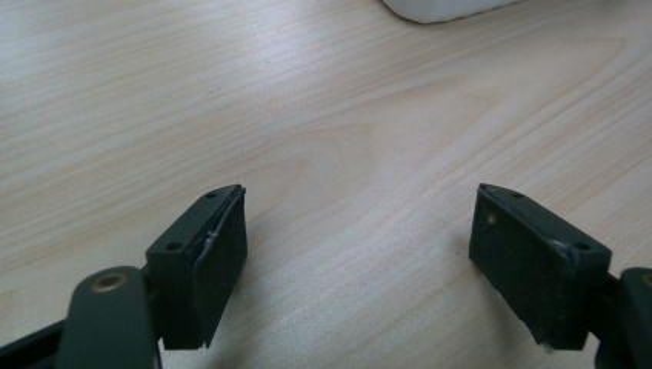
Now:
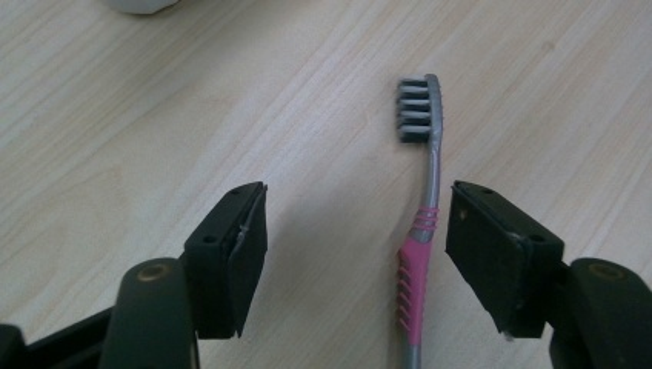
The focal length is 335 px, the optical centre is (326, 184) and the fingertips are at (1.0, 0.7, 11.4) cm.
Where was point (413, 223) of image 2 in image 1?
out of view
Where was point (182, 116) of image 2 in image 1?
[441, 100]
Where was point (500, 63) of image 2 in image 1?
out of view
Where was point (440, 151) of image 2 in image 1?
out of view
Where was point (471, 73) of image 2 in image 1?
out of view
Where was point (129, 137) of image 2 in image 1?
[387, 105]
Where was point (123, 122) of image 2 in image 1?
[384, 92]
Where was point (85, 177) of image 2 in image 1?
[336, 125]
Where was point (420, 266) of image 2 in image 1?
out of view
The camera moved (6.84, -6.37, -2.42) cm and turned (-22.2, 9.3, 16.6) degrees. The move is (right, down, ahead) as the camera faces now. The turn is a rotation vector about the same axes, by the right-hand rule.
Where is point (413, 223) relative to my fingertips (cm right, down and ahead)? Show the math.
Same point in image 1: out of view, so can't triangulate
Estimated depth ≈ 13.6 cm
Right of the camera = (x − centre x) × depth / focal length = (413 − 326) × 13.6 / 335 = 3.5 cm
Down from the camera = (y − centre y) × depth / focal length = (223 − 184) × 13.6 / 335 = 1.6 cm
From the fingertips = (right, down, depth) − fingertips = (3.5, 1.6, 13.6) − (1.0, 0.7, 11.4) = (2.5, 0.9, 2.2) cm
If I closed now, would that point be between the fingertips? no
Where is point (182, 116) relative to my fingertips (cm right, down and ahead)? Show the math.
Same point in image 1: (441, 100)
Lens distortion: small
Without the rotation = (441, 100) rotated by (22.2, -9.3, -16.6) degrees = (347, -82)
Disparity in y = -82 − 116 = -198 px
Pixels from centre = -82 − 184 = -266 px
Depth = (focal length × move down − pixels from centre × move ahead) / disparity = (335 × (-6.37) − (-266) × (-2.42)) / (-198) = (-2133.95 − 643.72) / (-198) = -2777.67 / (-198) = 14.0 cm
Right of the camera = (x − centre x) × depth / focal length = (182 − 326) × 14.0 / 335 = -6.0 cm
Down from the camera = (y − centre y) × depth / focal length = (116 − 184) × 14.0 / 335 = -2.8 cm
From the fingertips = (right, down, depth) − fingertips = (-6.0, -2.8, 14.0) − (1.0, 0.7, 11.4) = (-7.0, -3.5, 2.6) cm
If I closed now, would that point be between the fingertips? no
